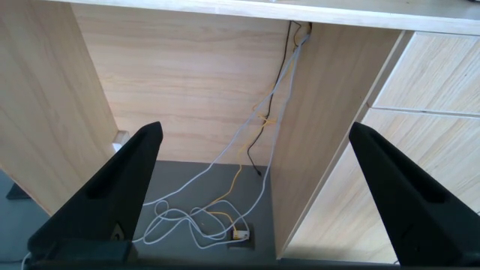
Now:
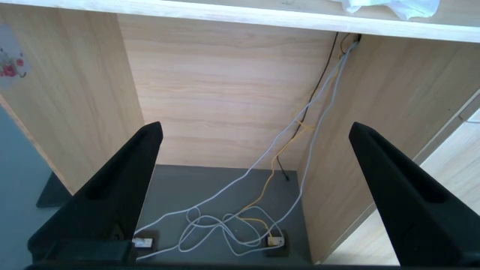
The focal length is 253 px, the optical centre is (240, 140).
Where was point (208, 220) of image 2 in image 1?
[176, 214]
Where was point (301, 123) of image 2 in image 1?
[265, 117]
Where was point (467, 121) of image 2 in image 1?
[372, 107]
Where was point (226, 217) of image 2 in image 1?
[193, 211]
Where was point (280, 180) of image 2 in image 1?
[251, 175]
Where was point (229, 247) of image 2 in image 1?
[193, 240]
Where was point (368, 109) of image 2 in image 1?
[313, 101]
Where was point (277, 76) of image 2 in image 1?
[237, 69]
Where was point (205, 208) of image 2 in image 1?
[173, 202]
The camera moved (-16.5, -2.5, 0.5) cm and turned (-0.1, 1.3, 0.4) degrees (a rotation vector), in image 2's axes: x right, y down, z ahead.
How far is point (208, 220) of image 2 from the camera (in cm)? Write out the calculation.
Match in image 1: (176, 214)
Lens distortion: small
Corrected for the turn = (176, 214) rotated by (0.1, -1.3, -0.4) degrees = (170, 214)
Parallax in x = 170 − 208 = -38 px
Pixels from centre = 170 − 240 = -70 px
Depth = (focal length × move right − pixels from centre × move ahead) ÷ parallax = (253 × (-16.5) − (-70) × 0.5) ÷ (-38) = (-4174.5 − (-35)) ÷ (-38) = -4139.5 ÷ (-38) = 108.9 cm
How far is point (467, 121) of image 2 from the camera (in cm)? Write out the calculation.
Match in image 1: (372, 107)
Lens distortion: small
Corrected for the turn = (372, 107) rotated by (0.1, -1.3, -0.4) degrees = (365, 106)
Parallax in x = 365 − 467 = -102 px
Pixels from centre = 365 − 240 = 125 px
Depth = (focal length × move right − pixels from centre × move ahead) ÷ parallax = (253 × (-16.5) − 125 × 0.5) ÷ (-102) = (-4174.5 − 62.5) ÷ (-102) = -4237 ÷ (-102) = 41.5 cm
